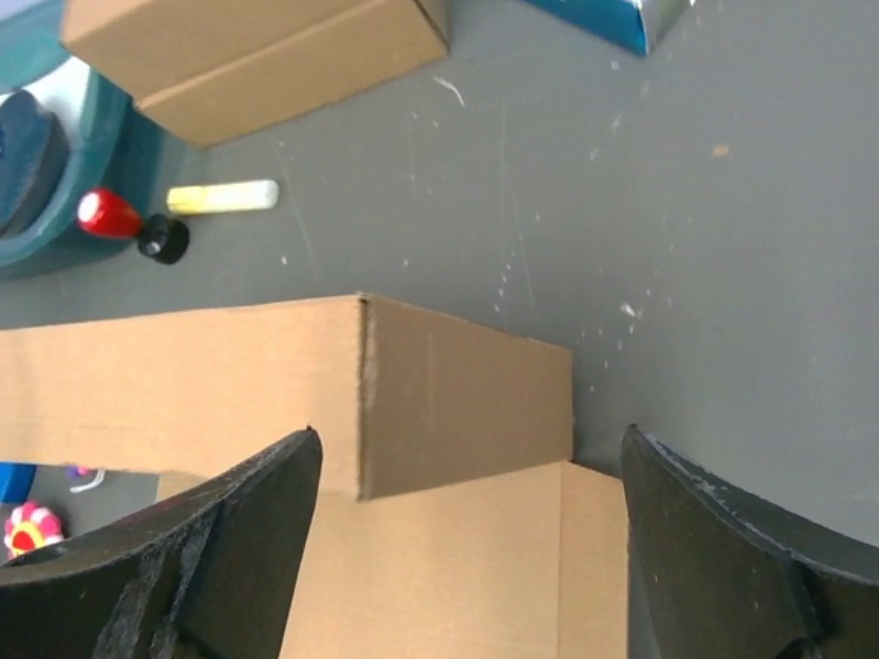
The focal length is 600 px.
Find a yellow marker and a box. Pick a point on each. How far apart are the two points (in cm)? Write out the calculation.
Yellow marker: at (254, 195), depth: about 47.6 cm
Box: at (220, 66), depth: about 44.7 cm
Difference in the image plane: about 9.2 cm
Depth difference = 47.6 - 44.7 = 2.9 cm
Straight-line distance = sqrt(difference in the image plane^2 + depth difference^2) = sqrt(9.2^2 + 2.9^2) = 9.6 cm
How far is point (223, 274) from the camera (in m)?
0.49
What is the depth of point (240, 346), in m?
0.20
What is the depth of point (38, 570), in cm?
6.7
